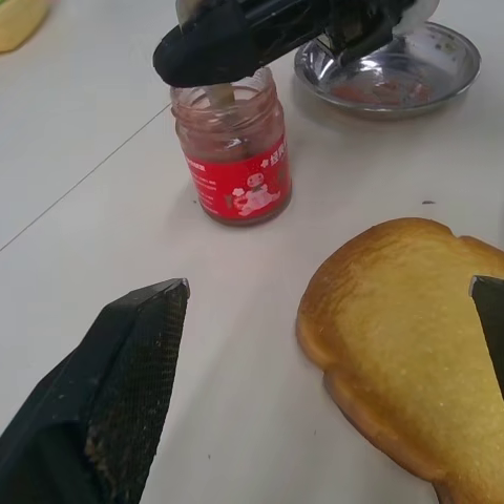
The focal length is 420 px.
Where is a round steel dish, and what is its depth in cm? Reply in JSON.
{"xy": [406, 79], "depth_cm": 33.3}
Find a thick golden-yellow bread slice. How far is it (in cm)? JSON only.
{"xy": [391, 324], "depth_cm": 18.1}
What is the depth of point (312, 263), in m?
0.229
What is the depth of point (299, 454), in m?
0.169
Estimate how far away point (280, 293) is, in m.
0.219
